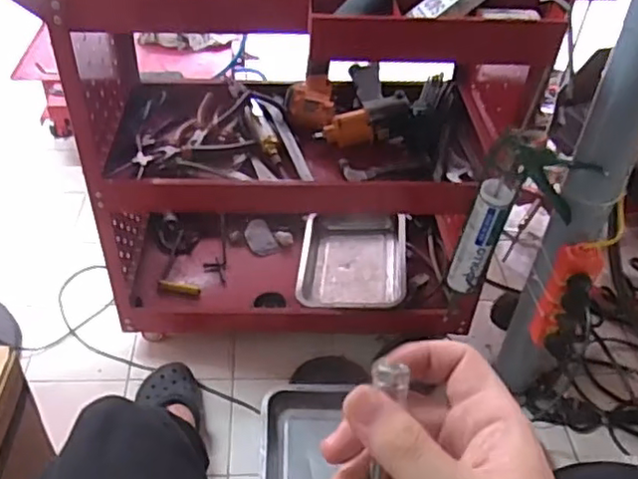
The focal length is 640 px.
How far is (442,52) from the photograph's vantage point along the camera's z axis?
4.224ft

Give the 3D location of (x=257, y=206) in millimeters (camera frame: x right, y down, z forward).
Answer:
(-143, -75, 1459)

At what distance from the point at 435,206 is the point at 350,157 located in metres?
0.375

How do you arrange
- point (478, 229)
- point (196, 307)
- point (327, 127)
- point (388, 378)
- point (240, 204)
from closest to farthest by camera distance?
point (388, 378) < point (478, 229) < point (327, 127) < point (196, 307) < point (240, 204)

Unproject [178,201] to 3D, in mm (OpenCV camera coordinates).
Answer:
(-324, -87, 1458)

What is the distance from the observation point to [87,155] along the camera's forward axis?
960mm

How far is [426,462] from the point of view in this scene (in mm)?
231

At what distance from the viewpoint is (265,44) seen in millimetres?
2198

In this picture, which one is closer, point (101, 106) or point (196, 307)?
point (101, 106)

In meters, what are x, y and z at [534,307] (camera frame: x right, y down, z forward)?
(0.360, 0.114, 1.094)

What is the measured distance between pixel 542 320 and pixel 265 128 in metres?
0.591

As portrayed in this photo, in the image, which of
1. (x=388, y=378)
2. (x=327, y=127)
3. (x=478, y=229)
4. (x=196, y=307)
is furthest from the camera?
(x=196, y=307)

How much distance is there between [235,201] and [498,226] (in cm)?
65.2

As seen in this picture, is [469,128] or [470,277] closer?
[470,277]

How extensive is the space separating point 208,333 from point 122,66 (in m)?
0.561

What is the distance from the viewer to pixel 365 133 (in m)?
1.175

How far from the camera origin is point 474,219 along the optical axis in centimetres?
104.6

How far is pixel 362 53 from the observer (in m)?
1.288

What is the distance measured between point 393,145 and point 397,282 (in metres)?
0.307

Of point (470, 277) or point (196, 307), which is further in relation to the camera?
point (196, 307)

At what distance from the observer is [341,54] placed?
1287mm

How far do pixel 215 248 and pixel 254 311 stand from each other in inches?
7.98

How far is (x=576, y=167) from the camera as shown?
0.948 metres
